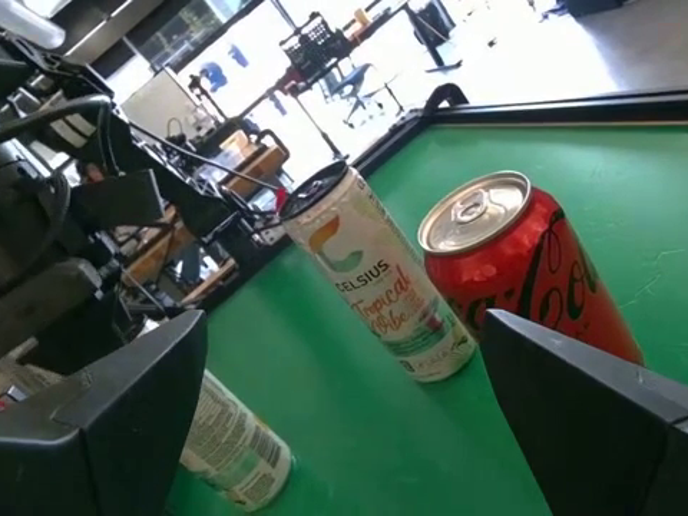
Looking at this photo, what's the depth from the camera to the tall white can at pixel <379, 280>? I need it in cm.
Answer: 29 centimetres
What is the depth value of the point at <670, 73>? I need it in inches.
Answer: 76 inches
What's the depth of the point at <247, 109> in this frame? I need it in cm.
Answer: 349 centimetres
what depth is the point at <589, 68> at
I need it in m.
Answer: 2.41 metres
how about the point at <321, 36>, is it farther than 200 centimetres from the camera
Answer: yep
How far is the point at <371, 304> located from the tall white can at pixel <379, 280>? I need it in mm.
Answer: 18 millimetres
